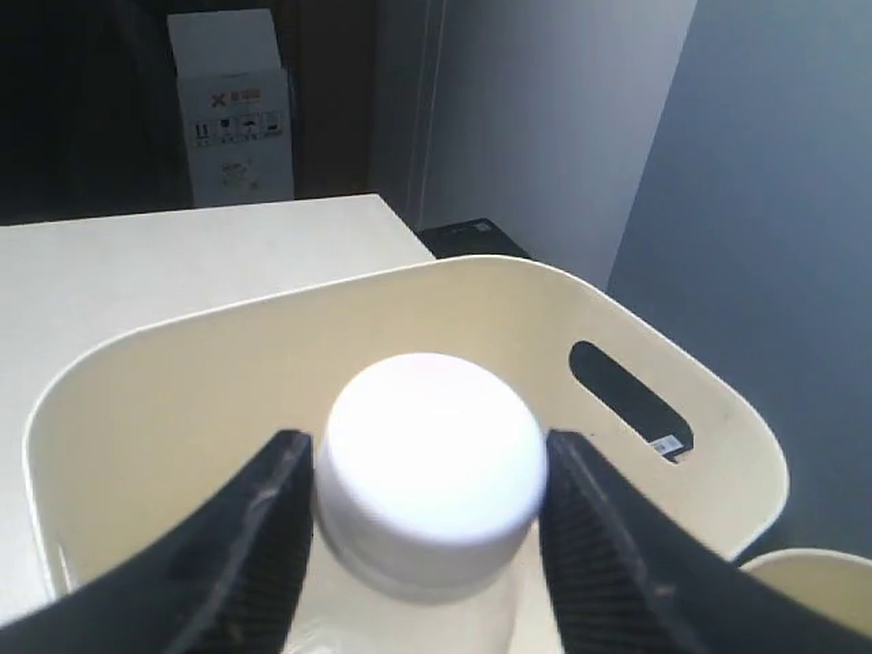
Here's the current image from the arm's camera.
### How far is the bin at (141, 429) beyond where the jaws currently end, along the gripper axis?
13.4cm

### Does the bin at (141, 429) sit on the left-hand side of the gripper in this picture? Reply YES or NO.
YES

